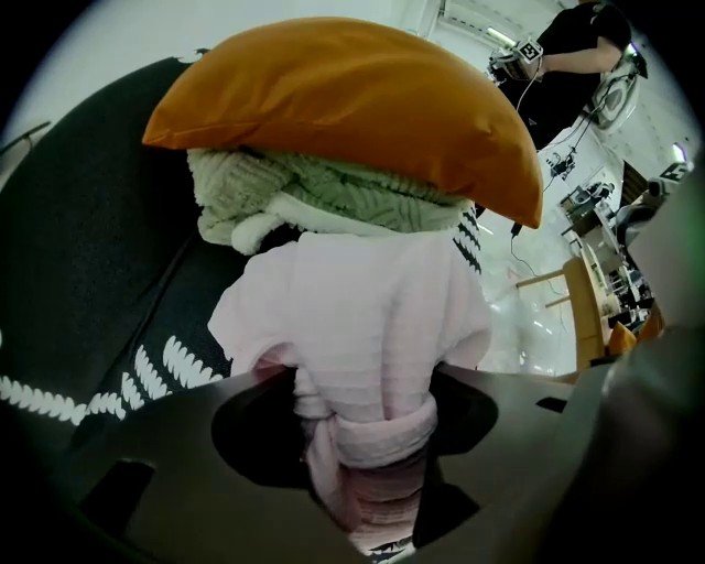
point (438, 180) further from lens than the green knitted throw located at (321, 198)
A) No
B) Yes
A)
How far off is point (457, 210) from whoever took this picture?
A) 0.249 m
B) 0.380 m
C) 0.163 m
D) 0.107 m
A)
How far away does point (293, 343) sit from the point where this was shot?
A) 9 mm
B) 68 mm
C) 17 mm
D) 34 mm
B)
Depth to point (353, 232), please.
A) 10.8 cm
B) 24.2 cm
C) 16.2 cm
B)
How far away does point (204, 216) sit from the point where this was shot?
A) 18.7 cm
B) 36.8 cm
A)
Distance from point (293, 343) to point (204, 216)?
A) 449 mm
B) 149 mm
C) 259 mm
C)
